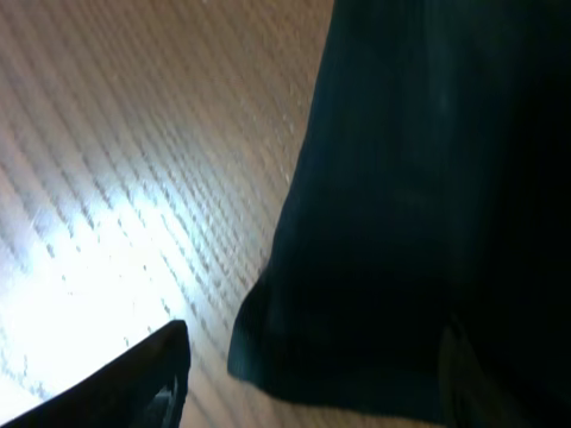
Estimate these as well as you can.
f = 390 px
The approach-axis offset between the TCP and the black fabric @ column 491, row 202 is 1.6 in.
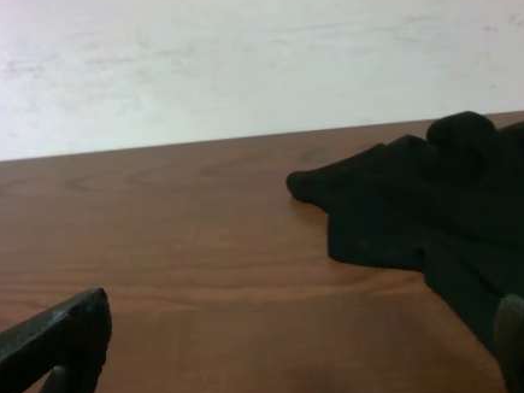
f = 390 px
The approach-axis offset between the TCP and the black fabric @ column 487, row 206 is 10.0 in.
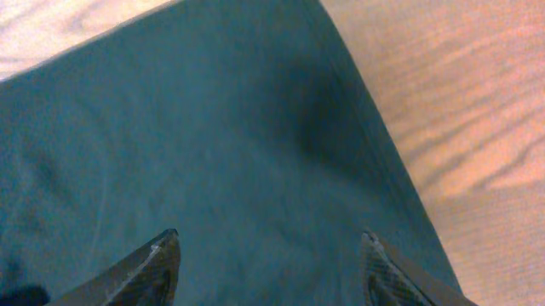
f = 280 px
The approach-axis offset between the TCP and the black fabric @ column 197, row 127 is 6.5 in.
